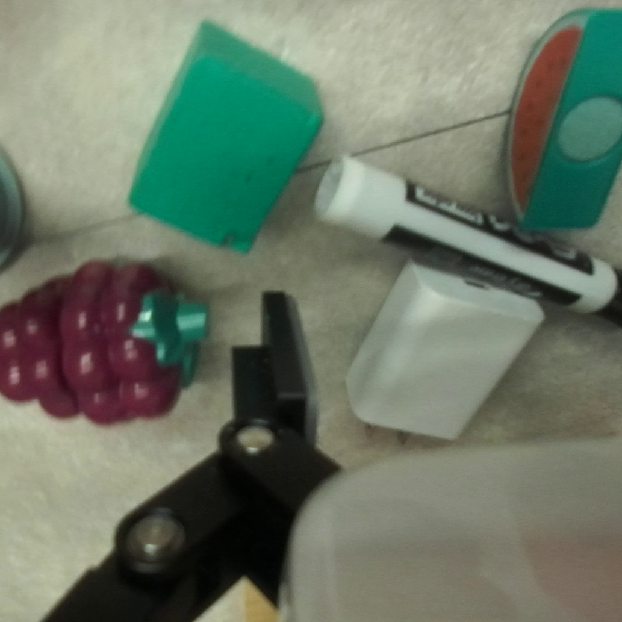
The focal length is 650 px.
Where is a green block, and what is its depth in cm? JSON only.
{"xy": [227, 138], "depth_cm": 14.4}
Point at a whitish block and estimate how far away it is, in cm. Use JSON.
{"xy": [437, 358], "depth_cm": 19.4}
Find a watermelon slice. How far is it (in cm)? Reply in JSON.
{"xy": [600, 126], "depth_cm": 15.1}
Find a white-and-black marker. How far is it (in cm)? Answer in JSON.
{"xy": [497, 247], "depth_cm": 18.0}
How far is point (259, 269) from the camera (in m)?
0.203
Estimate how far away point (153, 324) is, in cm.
16.7
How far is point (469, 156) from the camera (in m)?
0.182
